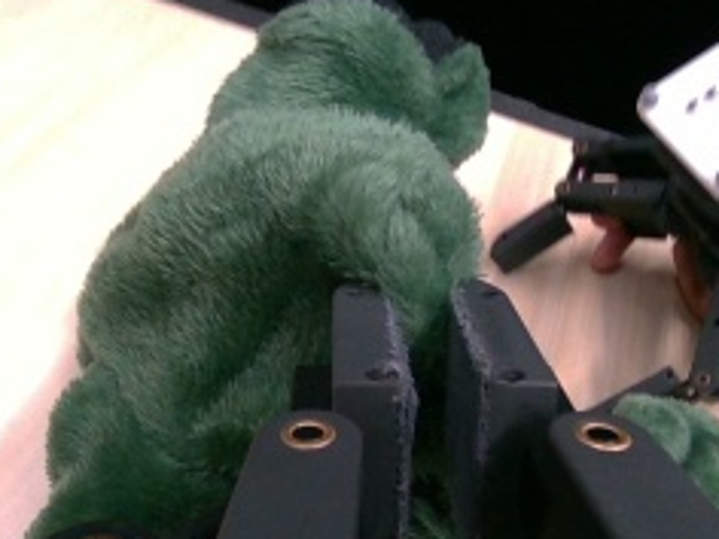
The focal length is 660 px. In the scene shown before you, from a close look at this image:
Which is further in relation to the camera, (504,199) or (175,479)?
(504,199)

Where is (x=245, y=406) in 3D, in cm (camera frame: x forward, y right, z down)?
(10.9, -1.9, 2.3)

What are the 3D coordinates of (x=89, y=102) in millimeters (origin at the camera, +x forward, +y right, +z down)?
(381, -155, -96)

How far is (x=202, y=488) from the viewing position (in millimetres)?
106

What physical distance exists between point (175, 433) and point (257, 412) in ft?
0.05

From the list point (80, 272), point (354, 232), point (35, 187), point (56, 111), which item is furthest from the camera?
point (56, 111)

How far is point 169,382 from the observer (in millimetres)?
112

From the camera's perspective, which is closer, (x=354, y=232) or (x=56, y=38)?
(x=354, y=232)

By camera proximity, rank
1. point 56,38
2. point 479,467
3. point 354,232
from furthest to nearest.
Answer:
point 56,38 > point 354,232 > point 479,467

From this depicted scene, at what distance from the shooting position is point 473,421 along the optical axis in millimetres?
82

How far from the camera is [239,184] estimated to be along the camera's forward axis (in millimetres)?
114

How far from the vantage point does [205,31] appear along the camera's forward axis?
1.471 feet

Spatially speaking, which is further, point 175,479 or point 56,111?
point 56,111

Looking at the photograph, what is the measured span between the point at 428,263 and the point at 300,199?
2.4 cm

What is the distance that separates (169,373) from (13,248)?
22.9 centimetres

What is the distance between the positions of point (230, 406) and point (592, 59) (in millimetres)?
945

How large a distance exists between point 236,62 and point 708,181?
0.31 metres

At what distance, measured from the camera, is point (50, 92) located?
1.252ft

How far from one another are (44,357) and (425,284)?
0.693 ft

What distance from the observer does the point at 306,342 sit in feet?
0.36

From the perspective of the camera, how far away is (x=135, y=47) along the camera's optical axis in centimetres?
42.5

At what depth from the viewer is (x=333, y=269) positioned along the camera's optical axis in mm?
110

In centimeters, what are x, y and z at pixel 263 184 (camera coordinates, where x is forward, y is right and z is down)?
(11.3, -1.6, -1.4)
